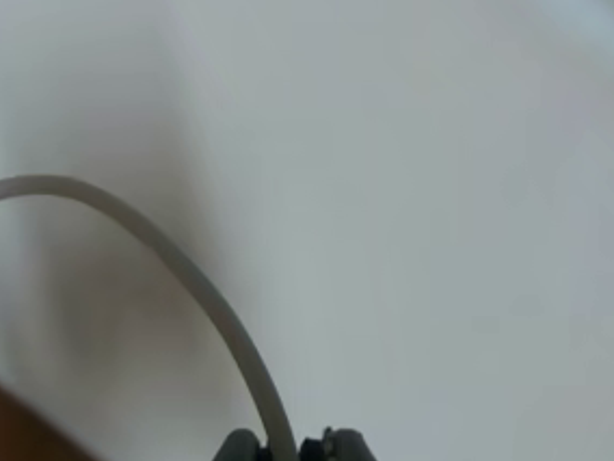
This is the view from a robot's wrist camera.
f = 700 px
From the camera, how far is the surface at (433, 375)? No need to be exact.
30 cm.

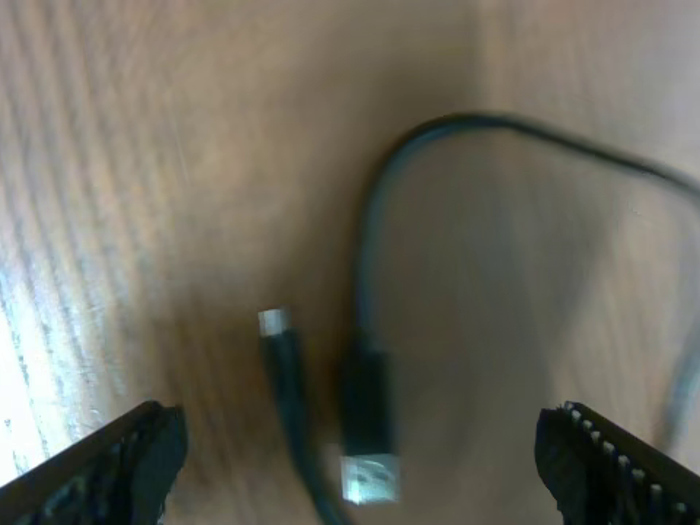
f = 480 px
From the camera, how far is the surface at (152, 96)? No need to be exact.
12 cm.

